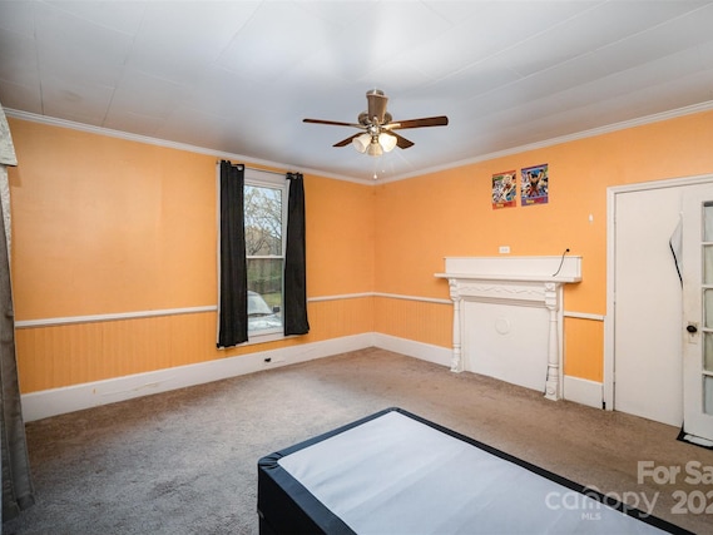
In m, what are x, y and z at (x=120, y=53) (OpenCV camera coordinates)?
(-1.44, -1.31, 2.18)

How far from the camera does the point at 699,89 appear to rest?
8.16 feet

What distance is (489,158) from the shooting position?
414 centimetres

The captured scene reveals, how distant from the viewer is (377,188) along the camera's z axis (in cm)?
565

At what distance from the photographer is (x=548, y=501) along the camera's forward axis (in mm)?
1347

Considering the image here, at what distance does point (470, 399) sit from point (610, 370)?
1.32 m

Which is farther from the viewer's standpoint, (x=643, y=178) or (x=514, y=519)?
(x=643, y=178)

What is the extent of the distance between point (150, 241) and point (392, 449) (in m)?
3.32

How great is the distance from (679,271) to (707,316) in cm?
39

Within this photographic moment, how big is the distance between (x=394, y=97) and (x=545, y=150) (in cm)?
199

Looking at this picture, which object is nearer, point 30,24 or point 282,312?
point 30,24

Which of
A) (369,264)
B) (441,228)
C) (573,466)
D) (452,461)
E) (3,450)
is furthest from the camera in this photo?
(369,264)

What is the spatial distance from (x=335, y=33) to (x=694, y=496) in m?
3.46

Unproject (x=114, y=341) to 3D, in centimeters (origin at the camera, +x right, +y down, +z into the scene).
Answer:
(-241, 74, 355)

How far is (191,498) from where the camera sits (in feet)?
6.95

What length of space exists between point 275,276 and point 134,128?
222 centimetres

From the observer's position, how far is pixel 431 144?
12.5 feet

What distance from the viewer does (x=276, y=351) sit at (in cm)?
463

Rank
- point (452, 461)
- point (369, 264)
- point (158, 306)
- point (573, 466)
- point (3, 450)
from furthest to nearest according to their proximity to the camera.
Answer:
point (369, 264)
point (158, 306)
point (573, 466)
point (3, 450)
point (452, 461)

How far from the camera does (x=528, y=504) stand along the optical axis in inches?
52.6

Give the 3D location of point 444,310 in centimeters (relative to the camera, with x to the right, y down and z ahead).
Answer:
(120, 58, 470)

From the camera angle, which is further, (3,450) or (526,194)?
(526,194)

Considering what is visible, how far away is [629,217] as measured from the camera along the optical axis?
3134 mm
